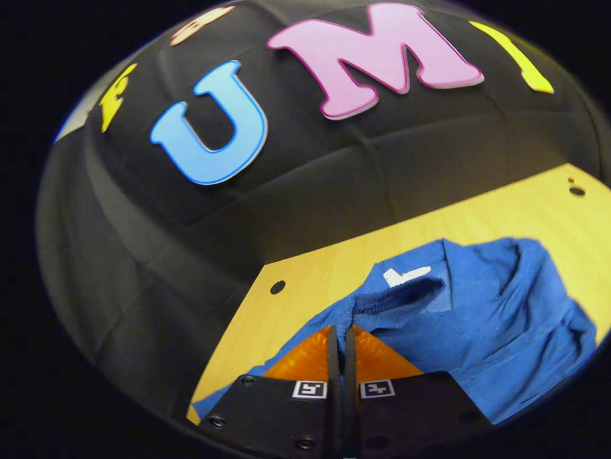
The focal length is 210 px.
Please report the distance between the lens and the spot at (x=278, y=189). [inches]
18.4 inches
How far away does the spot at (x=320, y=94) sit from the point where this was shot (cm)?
30.6 centimetres
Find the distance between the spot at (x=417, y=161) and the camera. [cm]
35.2 centimetres
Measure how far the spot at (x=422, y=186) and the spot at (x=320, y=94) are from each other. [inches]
12.2 inches
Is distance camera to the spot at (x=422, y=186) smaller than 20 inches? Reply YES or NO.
YES
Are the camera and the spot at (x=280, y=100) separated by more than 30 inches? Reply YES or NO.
NO
